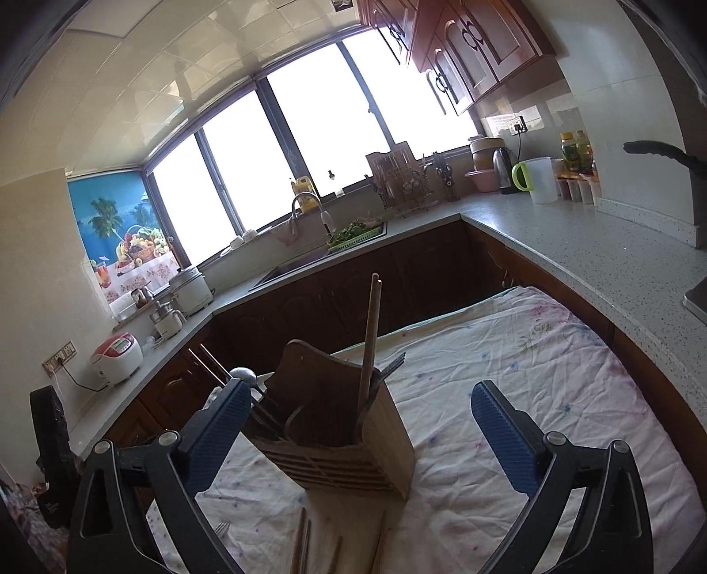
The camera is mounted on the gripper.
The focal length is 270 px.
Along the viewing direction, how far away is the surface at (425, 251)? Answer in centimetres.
117.9 cm.
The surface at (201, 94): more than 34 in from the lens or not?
Yes.
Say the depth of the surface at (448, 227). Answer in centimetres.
111.5 cm.
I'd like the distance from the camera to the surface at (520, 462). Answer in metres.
0.063 m.
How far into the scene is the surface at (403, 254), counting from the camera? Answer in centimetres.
119.8 cm.
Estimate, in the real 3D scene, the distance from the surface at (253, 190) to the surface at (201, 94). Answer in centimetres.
96.3 cm.
